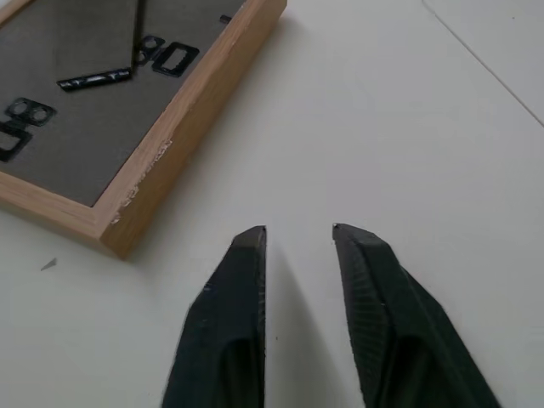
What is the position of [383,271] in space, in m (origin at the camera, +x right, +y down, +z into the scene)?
(0.024, 0.014, 0.070)

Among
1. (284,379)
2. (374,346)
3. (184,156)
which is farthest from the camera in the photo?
(184,156)

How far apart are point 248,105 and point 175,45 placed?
41mm

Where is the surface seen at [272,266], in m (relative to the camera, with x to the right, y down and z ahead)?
(0.002, 0.021, 0.114)

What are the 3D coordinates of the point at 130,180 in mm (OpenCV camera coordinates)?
(-45, -8, 110)

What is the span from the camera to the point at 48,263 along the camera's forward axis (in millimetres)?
117

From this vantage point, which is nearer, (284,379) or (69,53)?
(284,379)

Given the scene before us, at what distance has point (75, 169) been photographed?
114 millimetres

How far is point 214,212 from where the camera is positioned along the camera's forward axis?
0.127 metres

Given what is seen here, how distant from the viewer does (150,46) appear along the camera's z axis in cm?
14.8

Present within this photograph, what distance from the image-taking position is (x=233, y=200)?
130 mm

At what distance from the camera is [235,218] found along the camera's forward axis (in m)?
0.125

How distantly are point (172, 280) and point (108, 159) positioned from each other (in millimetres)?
47

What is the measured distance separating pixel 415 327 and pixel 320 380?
0.159 feet

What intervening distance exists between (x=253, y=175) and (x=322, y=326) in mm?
64

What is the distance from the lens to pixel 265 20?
6.59 inches

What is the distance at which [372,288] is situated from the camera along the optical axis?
67 mm

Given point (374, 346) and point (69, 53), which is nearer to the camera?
point (374, 346)

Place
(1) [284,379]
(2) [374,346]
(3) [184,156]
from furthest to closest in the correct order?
1. (3) [184,156]
2. (1) [284,379]
3. (2) [374,346]

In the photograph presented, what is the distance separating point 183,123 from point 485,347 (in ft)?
0.418

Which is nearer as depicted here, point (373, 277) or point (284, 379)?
point (373, 277)

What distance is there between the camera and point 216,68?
13.7 cm
